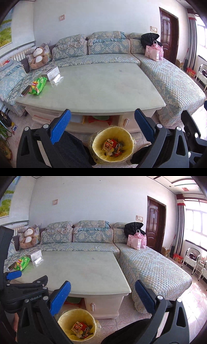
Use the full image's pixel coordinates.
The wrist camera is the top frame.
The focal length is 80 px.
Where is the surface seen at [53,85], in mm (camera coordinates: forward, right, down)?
(613, -438, -9)

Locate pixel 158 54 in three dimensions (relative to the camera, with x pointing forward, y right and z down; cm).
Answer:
(116.7, 110.2, -62.4)

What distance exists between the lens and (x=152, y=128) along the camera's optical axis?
65 millimetres

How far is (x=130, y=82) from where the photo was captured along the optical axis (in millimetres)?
578

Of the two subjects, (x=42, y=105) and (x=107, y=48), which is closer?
(x=42, y=105)

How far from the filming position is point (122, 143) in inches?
19.44

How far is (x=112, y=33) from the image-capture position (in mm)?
1496

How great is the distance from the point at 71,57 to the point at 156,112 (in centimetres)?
185.5

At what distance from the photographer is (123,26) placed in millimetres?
1531

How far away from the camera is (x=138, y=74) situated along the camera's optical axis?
0.667 m

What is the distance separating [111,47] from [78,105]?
1.481 m

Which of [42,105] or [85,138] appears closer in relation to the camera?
[42,105]

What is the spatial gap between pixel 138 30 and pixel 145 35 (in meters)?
0.469

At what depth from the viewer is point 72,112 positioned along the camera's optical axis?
0.406 m

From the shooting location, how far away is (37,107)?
42.2cm

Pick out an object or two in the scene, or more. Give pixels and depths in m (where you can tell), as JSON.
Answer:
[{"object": "yellow-lined trash bin", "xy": [114, 144], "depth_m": 0.522}, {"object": "tissue box", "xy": [51, 73], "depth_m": 0.696}, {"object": "green chip bag", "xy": [37, 86], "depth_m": 0.523}, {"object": "phone", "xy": [26, 90]}, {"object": "blue corner sofa", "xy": [168, 80], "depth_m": 0.661}, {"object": "coffee table", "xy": [90, 90], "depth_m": 0.529}]

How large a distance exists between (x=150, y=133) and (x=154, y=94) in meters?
0.493
